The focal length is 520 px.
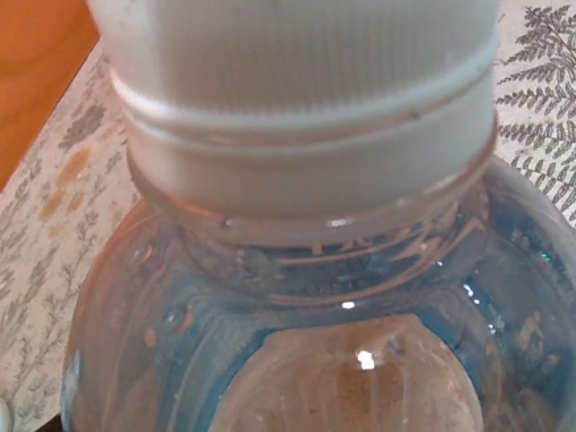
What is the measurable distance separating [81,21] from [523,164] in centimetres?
64.9

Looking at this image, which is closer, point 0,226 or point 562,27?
point 562,27

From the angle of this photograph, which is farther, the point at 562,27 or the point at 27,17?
the point at 27,17

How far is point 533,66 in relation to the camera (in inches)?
9.03

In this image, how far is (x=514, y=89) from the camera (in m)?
0.229

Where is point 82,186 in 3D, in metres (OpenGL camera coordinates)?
(-0.168, 0.024, -0.435)

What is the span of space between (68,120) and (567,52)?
48.0 centimetres

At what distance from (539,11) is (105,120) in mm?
381

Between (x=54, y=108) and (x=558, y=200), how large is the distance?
55.3 cm

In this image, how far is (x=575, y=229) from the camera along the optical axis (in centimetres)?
17.9

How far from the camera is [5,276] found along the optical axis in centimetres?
42.6

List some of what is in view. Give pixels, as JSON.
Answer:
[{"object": "clear bottle", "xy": [353, 349]}]

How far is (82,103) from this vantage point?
547mm

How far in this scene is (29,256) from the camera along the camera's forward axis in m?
0.421

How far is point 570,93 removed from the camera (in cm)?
21.1

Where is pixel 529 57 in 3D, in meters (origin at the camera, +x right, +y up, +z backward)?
(0.115, 0.076, -0.234)

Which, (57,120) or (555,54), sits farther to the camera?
(57,120)

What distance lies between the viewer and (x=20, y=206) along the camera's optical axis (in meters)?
0.489
